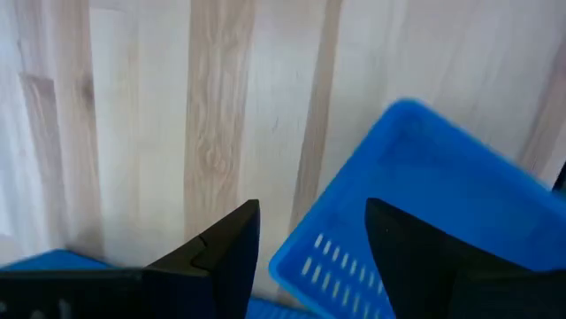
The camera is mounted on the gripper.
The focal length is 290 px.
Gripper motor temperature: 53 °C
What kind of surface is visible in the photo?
It is a light wooden surface with strips in varying shades.

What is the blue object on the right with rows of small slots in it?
A plastic basket

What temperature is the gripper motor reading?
53 °C

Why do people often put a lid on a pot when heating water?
A lid keeps heat in, so the water boils sooner.

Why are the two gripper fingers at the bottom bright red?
The gripper fingers aren't red; they are black.

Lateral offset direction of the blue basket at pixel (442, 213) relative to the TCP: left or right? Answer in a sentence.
Compared with the jaws, the blue basket at pixel (442, 213) is off to the right.

